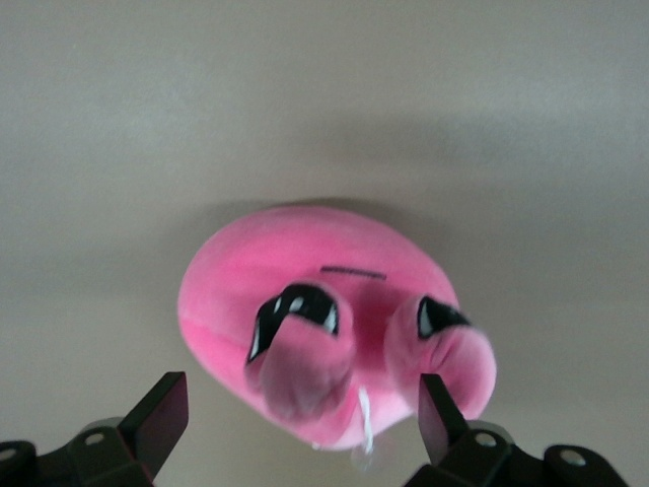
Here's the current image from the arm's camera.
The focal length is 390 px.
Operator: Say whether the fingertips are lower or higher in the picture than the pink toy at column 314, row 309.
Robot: The fingertips are lower in the picture.
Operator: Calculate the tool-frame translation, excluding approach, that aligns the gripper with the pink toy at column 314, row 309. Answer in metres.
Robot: You'd move 0.004 metres to the right and 0.028 metres up.
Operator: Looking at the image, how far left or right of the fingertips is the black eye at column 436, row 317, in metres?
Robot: Probably 0.063 metres to the right.
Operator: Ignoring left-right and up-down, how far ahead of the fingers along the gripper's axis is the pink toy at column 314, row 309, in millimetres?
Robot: 35 millimetres more.
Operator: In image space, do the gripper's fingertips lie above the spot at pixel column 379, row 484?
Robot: Yes.
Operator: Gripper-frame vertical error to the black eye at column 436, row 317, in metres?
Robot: Shift 0.027 metres up.
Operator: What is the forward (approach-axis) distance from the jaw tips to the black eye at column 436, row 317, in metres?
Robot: Roughly 0.027 metres ahead of the tips.
